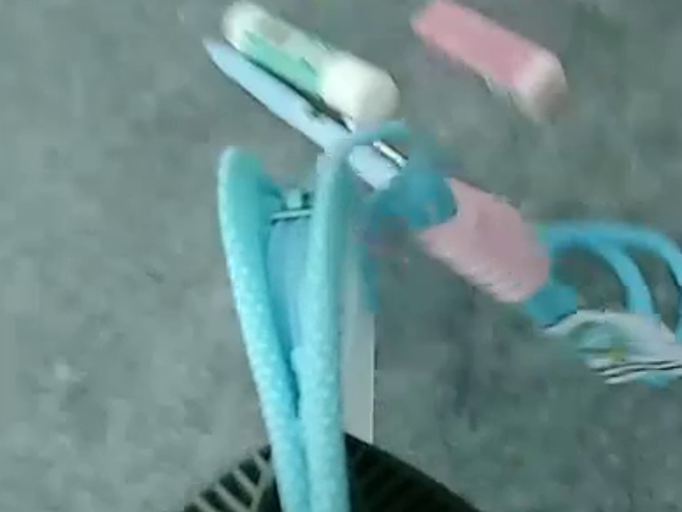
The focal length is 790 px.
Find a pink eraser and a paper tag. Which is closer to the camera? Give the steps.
Pink eraser: pixel (514, 64), depth ≈ 25.4 cm
Paper tag: pixel (651, 349), depth ≈ 20.6 cm
Compare the depths: 20.6 < 25.4
Closer to the camera: paper tag
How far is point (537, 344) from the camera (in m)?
0.223
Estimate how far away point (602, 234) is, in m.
0.225
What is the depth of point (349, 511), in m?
0.110
